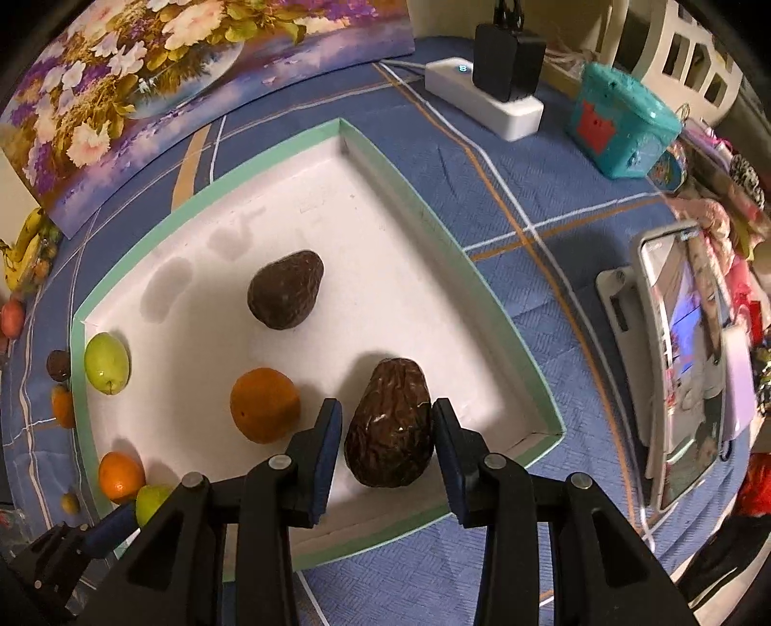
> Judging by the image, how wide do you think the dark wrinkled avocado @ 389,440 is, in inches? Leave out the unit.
1.2
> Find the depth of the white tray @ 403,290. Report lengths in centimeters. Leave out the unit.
15.0
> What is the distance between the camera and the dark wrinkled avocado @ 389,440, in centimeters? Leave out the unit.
9.8
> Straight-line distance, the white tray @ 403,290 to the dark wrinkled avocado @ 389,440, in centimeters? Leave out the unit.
7.9
